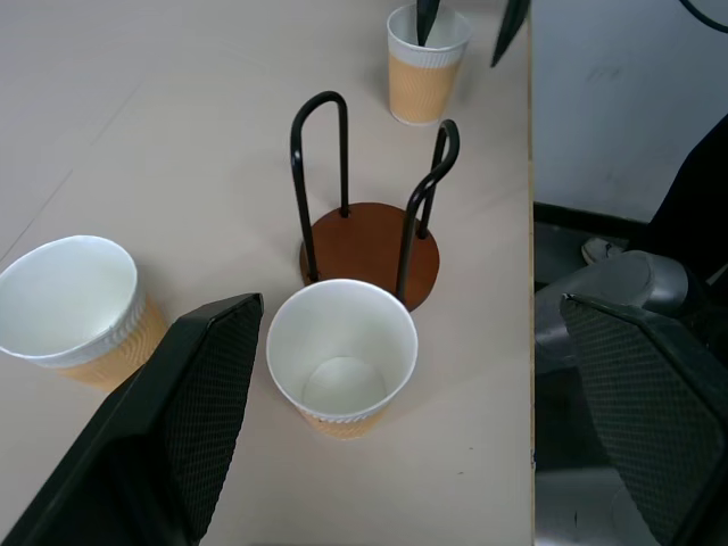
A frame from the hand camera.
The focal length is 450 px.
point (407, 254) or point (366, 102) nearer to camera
point (407, 254)
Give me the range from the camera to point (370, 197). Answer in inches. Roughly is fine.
15 inches
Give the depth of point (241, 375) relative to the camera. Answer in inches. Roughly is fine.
4 inches
